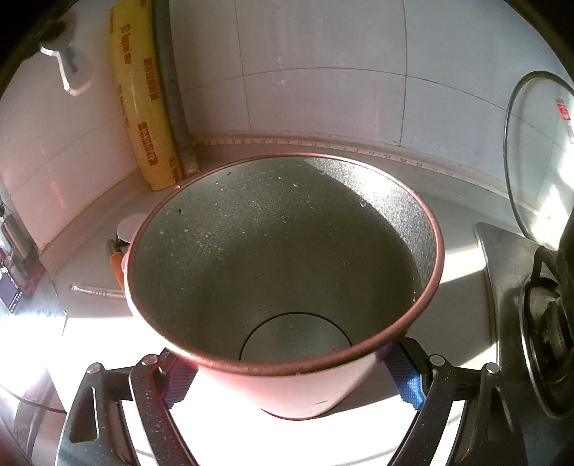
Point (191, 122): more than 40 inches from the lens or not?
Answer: no
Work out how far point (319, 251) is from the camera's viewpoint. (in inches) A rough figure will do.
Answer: 5
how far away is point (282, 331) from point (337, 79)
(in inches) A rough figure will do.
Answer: 14
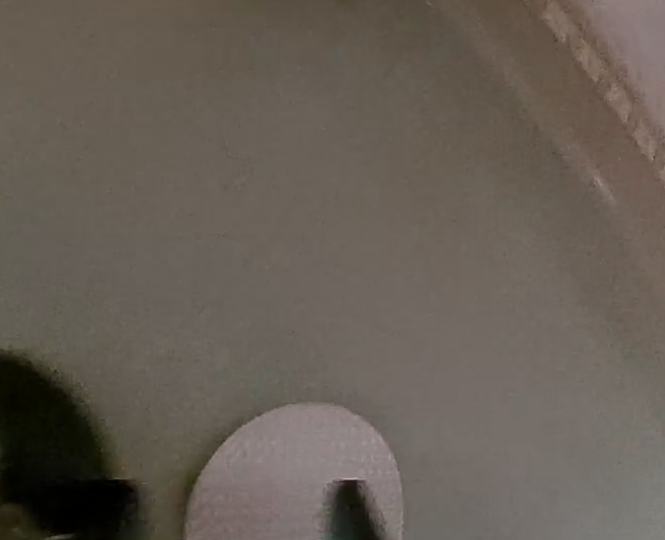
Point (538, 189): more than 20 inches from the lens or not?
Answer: no
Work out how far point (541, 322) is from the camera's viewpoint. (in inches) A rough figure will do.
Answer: 9
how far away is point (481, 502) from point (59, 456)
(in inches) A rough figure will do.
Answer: 5
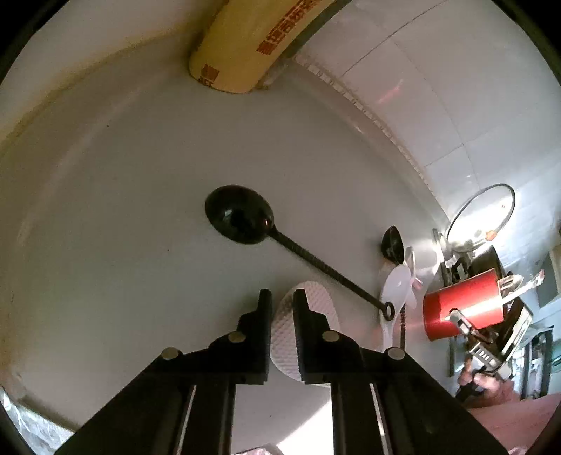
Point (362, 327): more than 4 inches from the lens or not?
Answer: yes
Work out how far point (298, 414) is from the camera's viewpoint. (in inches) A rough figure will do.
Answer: 4
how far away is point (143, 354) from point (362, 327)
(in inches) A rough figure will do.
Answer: 7
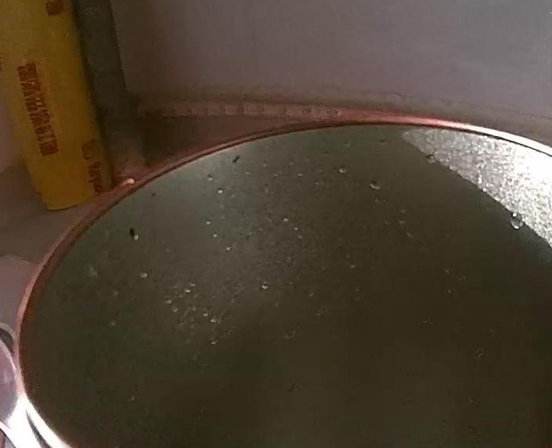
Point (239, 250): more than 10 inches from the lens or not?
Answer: no
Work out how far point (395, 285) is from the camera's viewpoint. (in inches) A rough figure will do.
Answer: 5
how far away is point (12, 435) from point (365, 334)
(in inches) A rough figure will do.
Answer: 7
